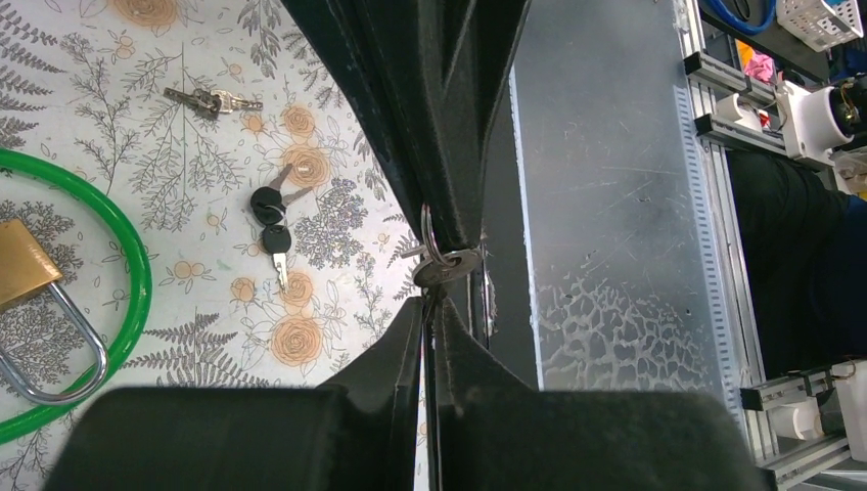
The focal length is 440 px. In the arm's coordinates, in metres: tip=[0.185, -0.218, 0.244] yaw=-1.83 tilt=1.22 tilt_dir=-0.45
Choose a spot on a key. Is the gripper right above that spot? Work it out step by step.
Key: pixel (447, 268)
Spot straight below the gripper: (296, 350)
Offset right in the image ≈ -0.011 m, after correcting for the viewing angle (in raw pixels, the point is right of the landing spot)
Offset up in the image ≈ 0.004 m
Image right, in the arm's axes = (cos(yaw), sin(yaw)) = (cos(-1.83), sin(-1.83)) = (-0.256, -0.967)
Image up, in the arm's axes = (-sin(yaw), cos(yaw)) = (0.967, -0.256)
Move = offset right × image right + offset up × image up = -0.011 × (-0.256, -0.967) + 0.004 × (0.967, -0.256) = (0.007, 0.010) m
Goal = tip + move = (0.185, -0.218) + (0.007, 0.010) = (0.192, -0.208) m
Length of the move = √(0.007² + 0.010²) = 0.012 m
Lined up (within 0.02 m)? 0.012 < 0.02, so yes
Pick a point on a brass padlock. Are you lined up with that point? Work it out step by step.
Brass padlock: pixel (23, 268)
Spot straight below the gripper: (296, 350)
Offset right in the image ≈ -0.170 m
Offset up in the image ≈ 0.040 m
Image right, in the arm's axes = (cos(yaw), sin(yaw)) = (cos(-1.83), sin(-1.83)) = (-0.256, -0.967)
Image up, in the arm's axes = (-sin(yaw), cos(yaw)) = (0.967, -0.256)
Move = offset right × image right + offset up × image up = -0.170 × (-0.256, -0.967) + 0.040 × (0.967, -0.256) = (0.082, 0.154) m
Goal = tip + move = (0.185, -0.218) + (0.082, 0.154) = (0.267, -0.064) m
Length of the move = √(0.082² + 0.154²) = 0.174 m
Lined up (within 0.02 m)? 0.174 ≥ 0.02, so no
